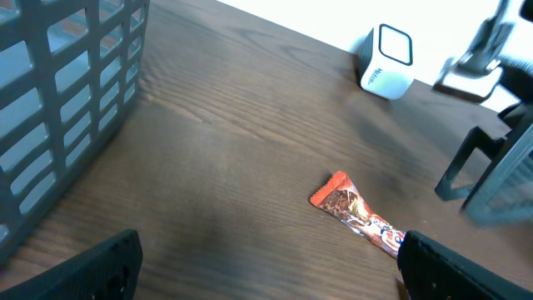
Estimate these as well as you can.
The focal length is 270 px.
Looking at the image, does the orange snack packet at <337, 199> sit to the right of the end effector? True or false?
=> True.
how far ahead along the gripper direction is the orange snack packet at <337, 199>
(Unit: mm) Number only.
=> 169
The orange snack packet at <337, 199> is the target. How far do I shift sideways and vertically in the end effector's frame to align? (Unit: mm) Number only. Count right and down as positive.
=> (76, 104)
